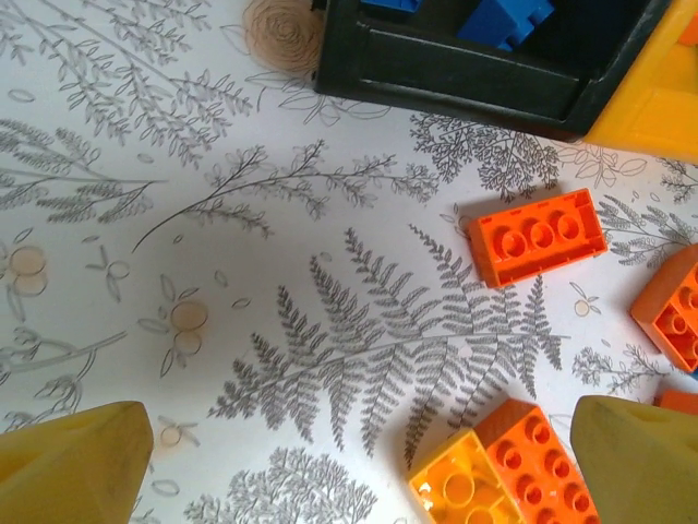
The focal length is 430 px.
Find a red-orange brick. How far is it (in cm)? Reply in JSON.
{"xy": [534, 235], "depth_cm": 19.6}
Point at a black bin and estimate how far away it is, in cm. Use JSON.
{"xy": [458, 71], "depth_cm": 16.1}
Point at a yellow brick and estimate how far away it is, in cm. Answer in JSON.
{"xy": [469, 486], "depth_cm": 15.8}
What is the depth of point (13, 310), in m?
0.145
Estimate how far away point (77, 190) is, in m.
0.156
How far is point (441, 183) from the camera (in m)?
0.196
